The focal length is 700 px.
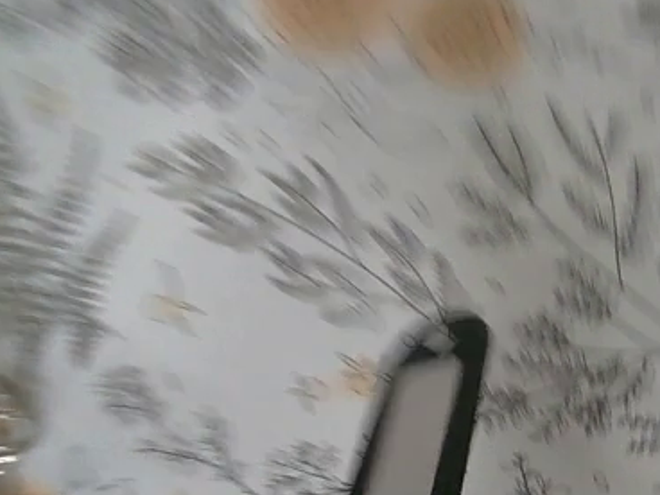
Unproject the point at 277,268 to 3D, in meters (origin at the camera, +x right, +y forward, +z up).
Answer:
(-0.015, 0.201, -0.006)

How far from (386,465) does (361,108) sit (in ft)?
0.39

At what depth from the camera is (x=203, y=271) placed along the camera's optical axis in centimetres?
20.7

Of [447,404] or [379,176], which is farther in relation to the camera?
[379,176]

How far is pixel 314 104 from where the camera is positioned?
202 mm

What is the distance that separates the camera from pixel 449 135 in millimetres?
192

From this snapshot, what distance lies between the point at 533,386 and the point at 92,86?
157 millimetres

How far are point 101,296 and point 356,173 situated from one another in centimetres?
8.6

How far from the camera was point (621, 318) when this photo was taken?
176 millimetres

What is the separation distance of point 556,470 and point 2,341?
0.17m

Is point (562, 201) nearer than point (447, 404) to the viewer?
No

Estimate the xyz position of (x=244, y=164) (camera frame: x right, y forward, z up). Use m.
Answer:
(-0.024, 0.206, 0.024)

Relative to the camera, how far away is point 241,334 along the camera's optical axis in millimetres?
203

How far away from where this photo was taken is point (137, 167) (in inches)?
8.47

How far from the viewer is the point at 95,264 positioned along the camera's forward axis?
0.710 ft

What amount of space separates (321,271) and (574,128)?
78 mm

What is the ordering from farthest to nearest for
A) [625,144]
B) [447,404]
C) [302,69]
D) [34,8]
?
[34,8], [302,69], [625,144], [447,404]

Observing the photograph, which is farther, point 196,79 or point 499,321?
point 196,79

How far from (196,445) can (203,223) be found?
65 millimetres

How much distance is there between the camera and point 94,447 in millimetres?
213

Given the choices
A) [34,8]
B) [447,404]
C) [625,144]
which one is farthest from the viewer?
[34,8]

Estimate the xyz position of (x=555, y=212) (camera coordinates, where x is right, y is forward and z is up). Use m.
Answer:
(0.059, 0.183, 0.009)

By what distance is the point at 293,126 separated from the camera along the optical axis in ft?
0.67
